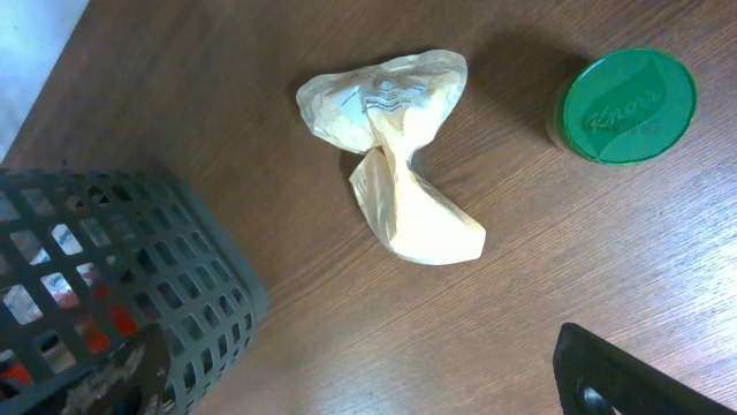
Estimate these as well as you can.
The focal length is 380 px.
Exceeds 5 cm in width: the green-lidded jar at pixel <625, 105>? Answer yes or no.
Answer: Yes
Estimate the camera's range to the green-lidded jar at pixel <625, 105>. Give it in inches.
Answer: 8.4 in
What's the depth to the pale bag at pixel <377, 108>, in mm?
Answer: 270 mm
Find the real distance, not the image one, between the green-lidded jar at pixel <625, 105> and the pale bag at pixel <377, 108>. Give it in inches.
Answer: 6.0 in
